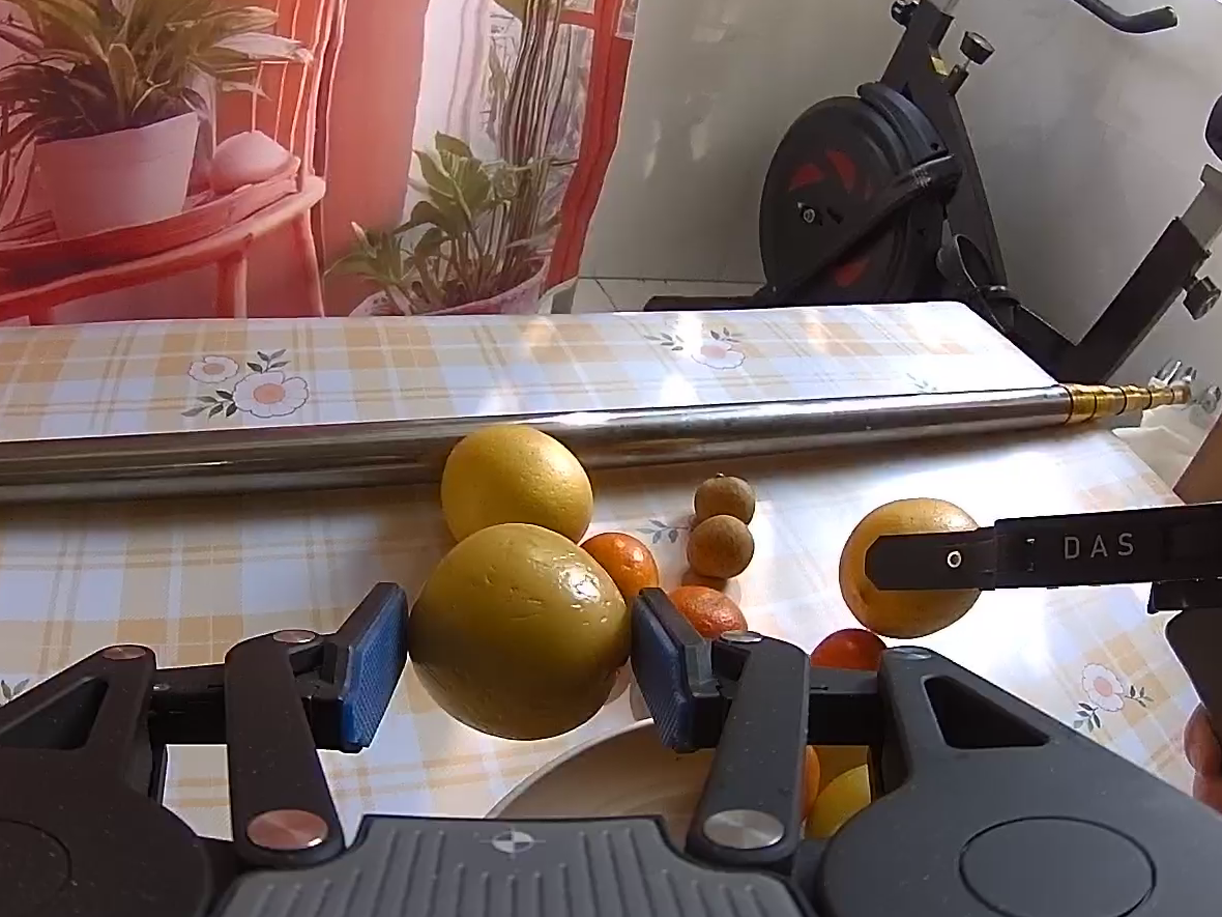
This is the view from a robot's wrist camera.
**If someone wrongly assumed the dull yellow-green round fruit seen at 520,622 and the yellow lemon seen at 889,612 were equally far from the camera, would they overestimate or underestimate how big the yellow lemon is compared with the dull yellow-green round fruit seen at 520,622?**
Underestimate

**After turning the printed photo 360 degrees, which side of the yellow lemon is the dull yellow-green round fruit seen at 520,622 on, left or right?**
Left

**To reach the yellow lemon from the image centre, should the gripper move away from or towards the image's left edge?**
Away from

**To get the dull yellow-green round fruit seen at 520,622 sharp after focusing on the yellow lemon, would the focus have to move farther out?**
No

